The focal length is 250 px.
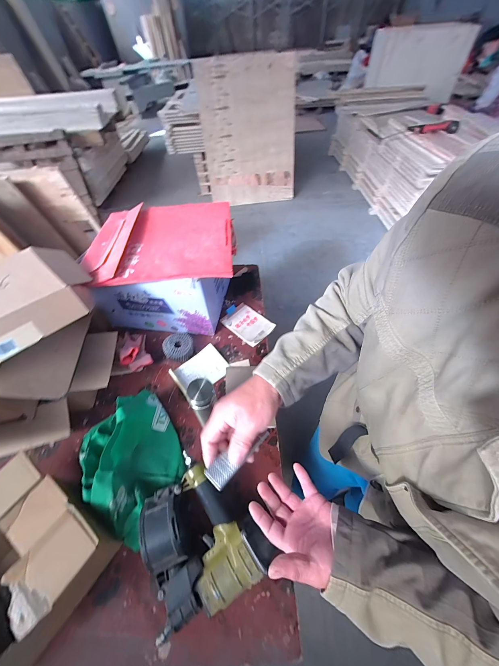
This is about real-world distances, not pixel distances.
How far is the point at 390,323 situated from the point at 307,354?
141mm

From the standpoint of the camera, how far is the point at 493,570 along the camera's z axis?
0.174 meters

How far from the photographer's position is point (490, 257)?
171mm

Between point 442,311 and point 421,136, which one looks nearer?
point 442,311

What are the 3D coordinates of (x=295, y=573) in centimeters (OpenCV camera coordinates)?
(5.7, 29.4, 31.5)

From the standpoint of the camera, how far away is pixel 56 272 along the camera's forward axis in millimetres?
650

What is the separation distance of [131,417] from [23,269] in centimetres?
48.7

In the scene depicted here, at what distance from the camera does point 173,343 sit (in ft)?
2.874

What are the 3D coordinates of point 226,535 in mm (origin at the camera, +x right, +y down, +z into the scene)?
(-48, 426, 541)

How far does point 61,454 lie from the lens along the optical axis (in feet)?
2.336

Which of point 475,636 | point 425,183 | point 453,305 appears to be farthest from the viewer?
point 425,183

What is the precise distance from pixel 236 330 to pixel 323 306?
0.581 metres

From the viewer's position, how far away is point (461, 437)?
0.222 meters

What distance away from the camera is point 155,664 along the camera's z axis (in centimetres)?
49.1

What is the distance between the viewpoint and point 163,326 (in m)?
0.953

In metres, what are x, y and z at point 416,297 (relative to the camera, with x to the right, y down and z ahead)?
(0.148, -0.032, 0.218)

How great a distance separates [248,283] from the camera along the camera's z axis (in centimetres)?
110.3

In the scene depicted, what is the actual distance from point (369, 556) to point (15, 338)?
77.8cm

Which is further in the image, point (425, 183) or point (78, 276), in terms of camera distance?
point (425, 183)

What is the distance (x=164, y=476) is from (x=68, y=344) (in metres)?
0.445

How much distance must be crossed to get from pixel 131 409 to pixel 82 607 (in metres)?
0.396

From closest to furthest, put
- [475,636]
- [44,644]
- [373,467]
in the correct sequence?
[475,636]
[373,467]
[44,644]

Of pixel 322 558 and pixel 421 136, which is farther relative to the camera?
pixel 421 136
